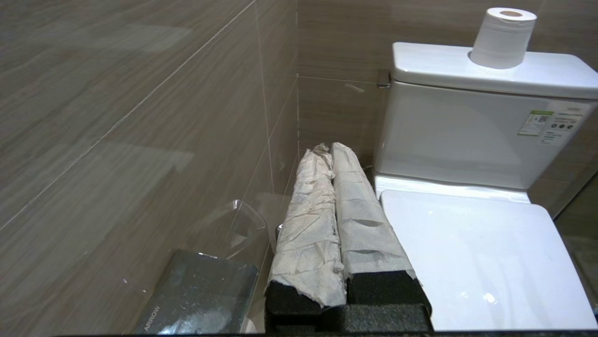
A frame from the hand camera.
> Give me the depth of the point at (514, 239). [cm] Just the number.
66.7
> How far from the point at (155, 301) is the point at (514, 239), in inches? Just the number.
28.4
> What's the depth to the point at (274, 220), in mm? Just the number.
915
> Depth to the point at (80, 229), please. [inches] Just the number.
9.0
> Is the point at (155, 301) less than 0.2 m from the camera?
no
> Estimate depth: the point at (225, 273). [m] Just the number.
0.353
